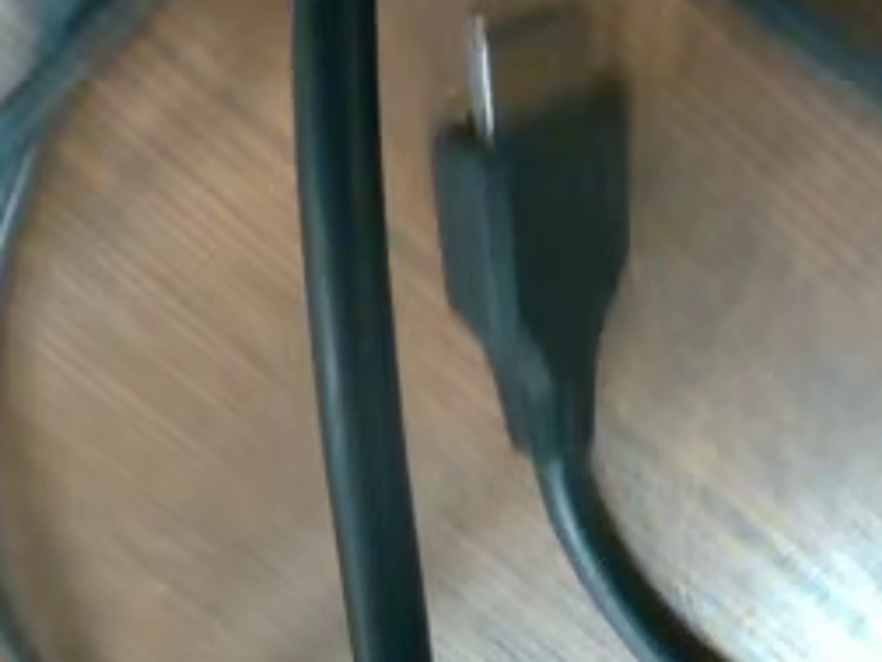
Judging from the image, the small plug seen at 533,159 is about 2.0 inches long.
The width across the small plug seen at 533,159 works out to 0.8 inches.
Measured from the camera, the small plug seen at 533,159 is 4.8 inches away.
